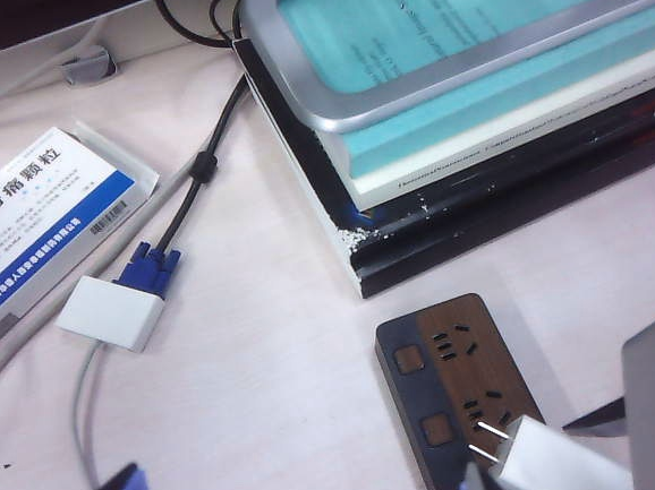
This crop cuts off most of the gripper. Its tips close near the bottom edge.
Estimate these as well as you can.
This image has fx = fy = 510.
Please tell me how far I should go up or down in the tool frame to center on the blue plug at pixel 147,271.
9.9 centimetres down
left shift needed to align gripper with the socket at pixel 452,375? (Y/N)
N
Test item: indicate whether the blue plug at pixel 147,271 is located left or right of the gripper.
left
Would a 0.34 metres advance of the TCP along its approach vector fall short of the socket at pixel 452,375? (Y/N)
N
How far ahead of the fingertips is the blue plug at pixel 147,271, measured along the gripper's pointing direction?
24.6 centimetres
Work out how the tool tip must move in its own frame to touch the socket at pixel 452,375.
6.5 centimetres right, 12.2 centimetres down and 16.6 centimetres forward
